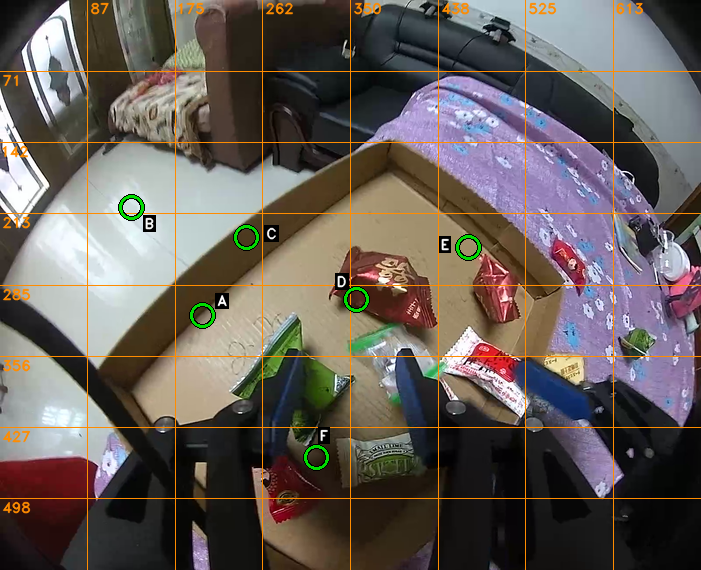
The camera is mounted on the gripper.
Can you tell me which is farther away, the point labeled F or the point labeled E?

the point labeled E

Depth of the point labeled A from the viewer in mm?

165 mm

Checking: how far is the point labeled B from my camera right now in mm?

1148 mm

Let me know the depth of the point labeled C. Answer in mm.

163 mm

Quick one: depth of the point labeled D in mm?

164 mm

